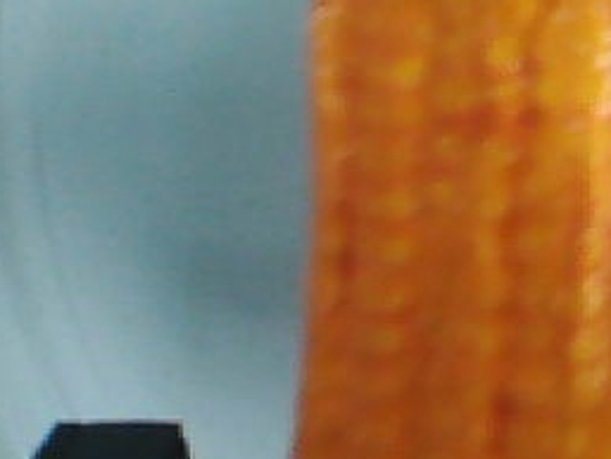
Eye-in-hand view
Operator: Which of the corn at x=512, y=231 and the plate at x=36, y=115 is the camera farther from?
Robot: That's the plate.
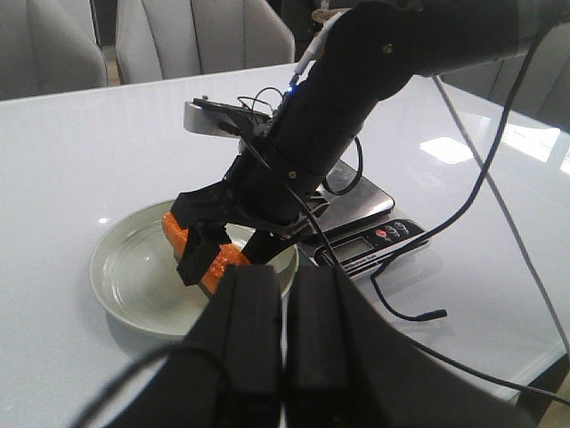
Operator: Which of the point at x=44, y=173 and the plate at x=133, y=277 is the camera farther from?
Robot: That's the point at x=44, y=173.
